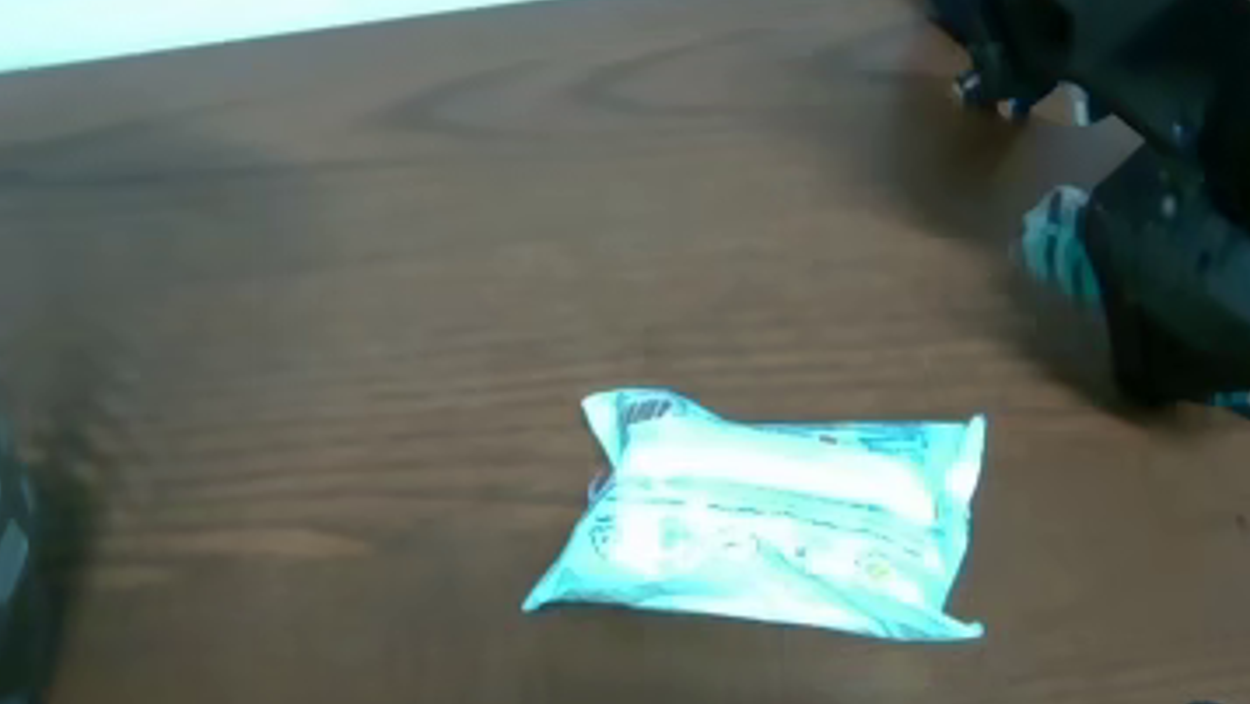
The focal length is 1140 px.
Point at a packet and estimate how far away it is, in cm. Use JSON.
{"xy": [772, 523], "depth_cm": 31.9}
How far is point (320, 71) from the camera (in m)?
0.557
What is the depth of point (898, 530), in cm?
32.2
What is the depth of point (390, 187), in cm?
48.2
